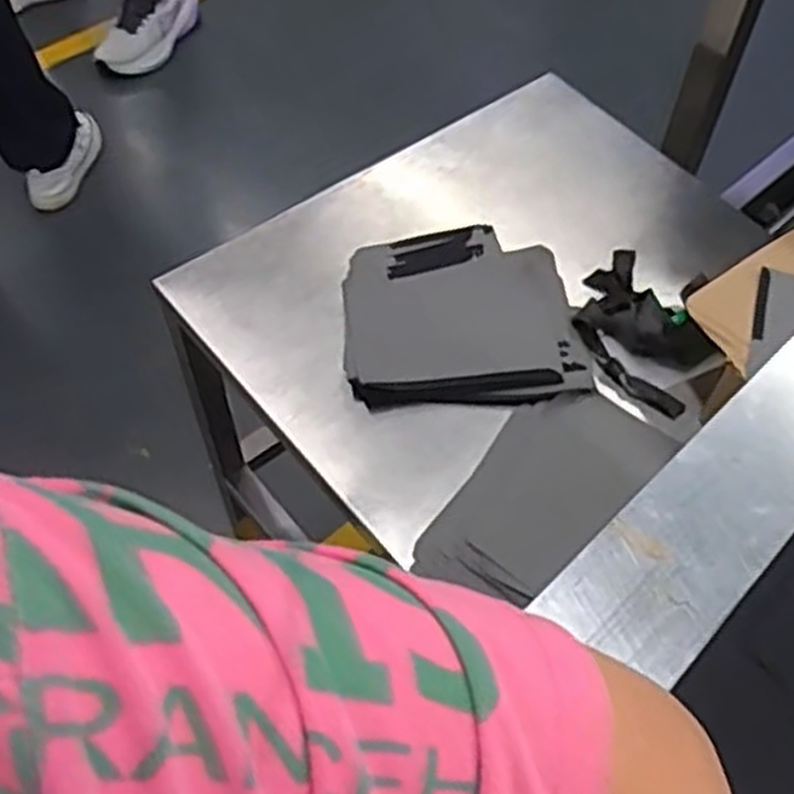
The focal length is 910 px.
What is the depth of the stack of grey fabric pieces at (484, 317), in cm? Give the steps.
Edges: (343, 364), (592, 364)
Actual size ≈ 22.1 cm
Size in the image = 592 - 343 = 249 px
Distance from the camera = focal length * actual size / size in the image = 910 * 22.1 / 249 = 80.8 cm
